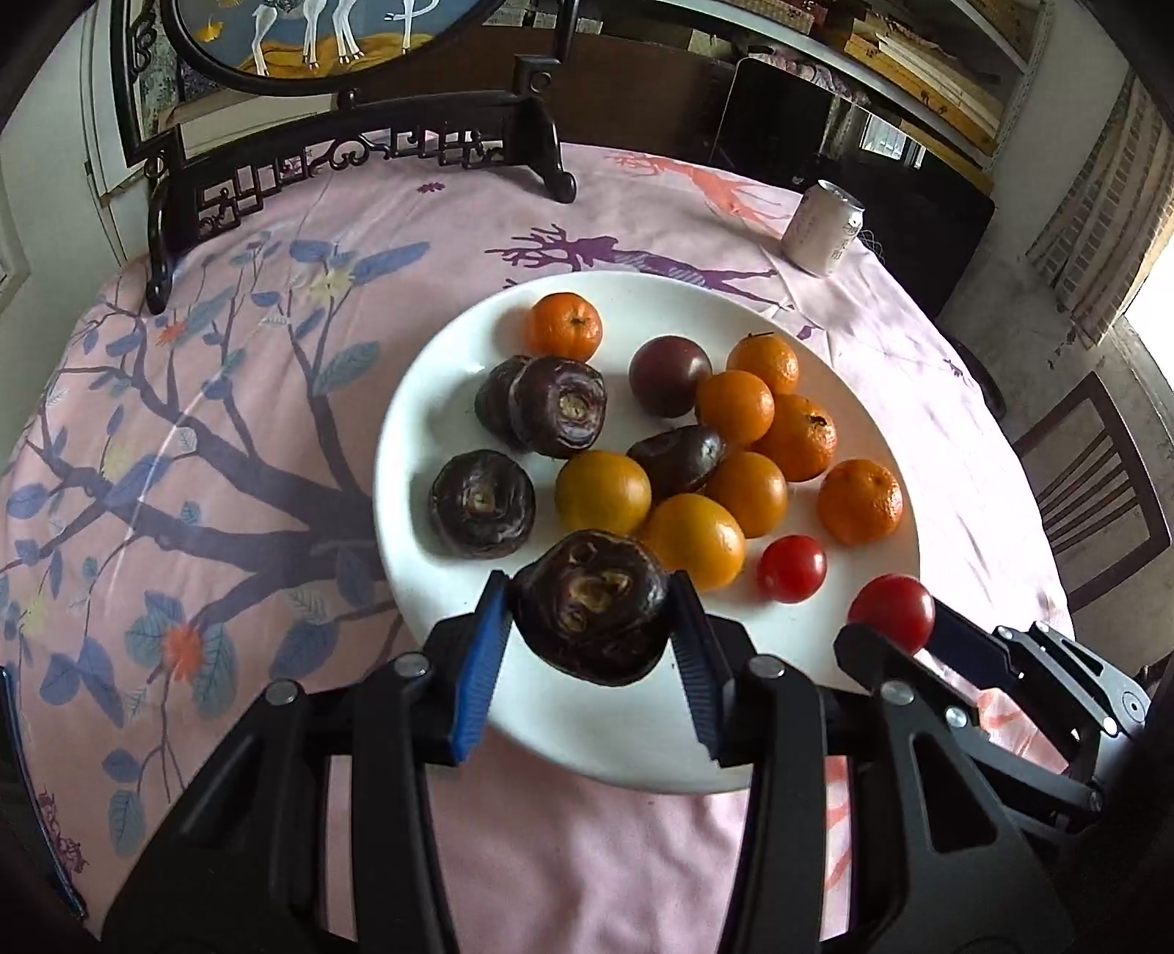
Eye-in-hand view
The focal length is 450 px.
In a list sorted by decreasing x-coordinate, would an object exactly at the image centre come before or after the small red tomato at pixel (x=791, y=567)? after
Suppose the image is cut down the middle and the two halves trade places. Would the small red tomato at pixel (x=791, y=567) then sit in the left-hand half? yes
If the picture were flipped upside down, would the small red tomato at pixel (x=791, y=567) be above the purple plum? yes
